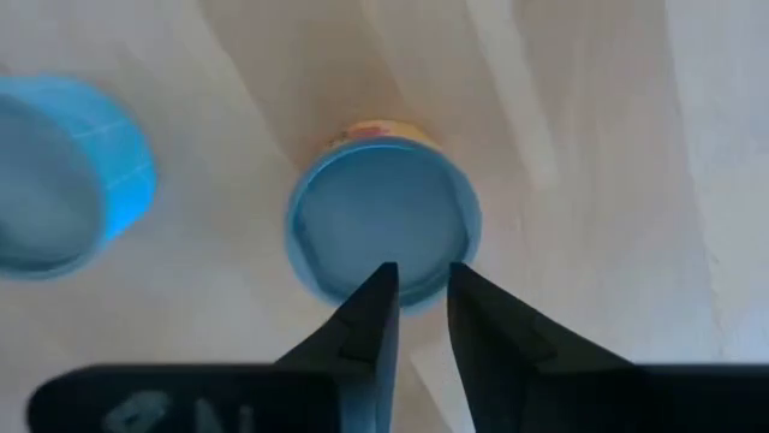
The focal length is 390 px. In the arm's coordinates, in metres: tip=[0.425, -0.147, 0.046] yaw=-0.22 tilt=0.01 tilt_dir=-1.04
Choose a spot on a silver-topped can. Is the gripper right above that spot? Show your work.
Silver-topped can: pixel (385, 223)
Going straight down, the gripper lands at: (412, 228)
Offset right in the picture ~ -0.011 m
Offset up in the picture ~ 0.002 m
Picture right, in the arm's axes = (cos(yaw), sin(yaw)) = (cos(-0.22), sin(-0.22)) = (0.976, -0.218)
Picture up, in the arm's axes = (-sin(yaw), cos(yaw)) = (0.218, 0.976)
Move = offset right * picture right + offset up * picture up = -0.011 * (0.976, -0.218) + 0.002 * (0.218, 0.976) = (-0.010, 0.004) m
Goal = tip + move = (0.425, -0.147) + (-0.010, 0.004) = (0.415, -0.143) m
Distance to move = sqrt((-0.010)**2 + 0.004**2) = 0.011 m
Lined up (within 0.02 m)? 0.011 < 0.02, so yes
